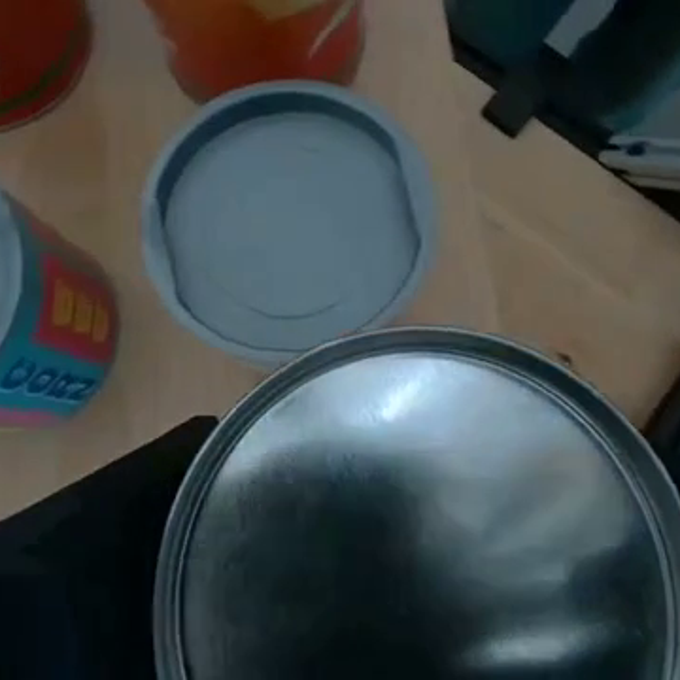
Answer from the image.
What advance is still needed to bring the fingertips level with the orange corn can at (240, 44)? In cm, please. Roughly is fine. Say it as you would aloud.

Nine centimetres.

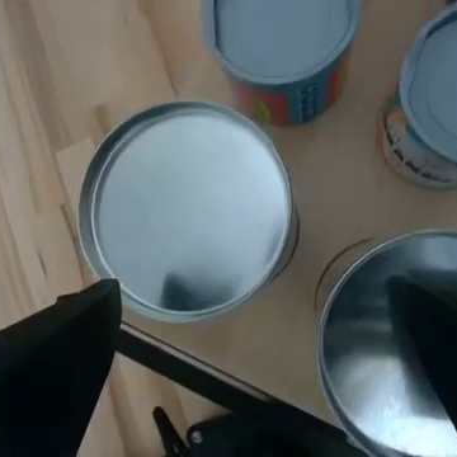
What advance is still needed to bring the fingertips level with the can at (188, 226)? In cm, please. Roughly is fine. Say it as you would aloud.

Three centimetres.

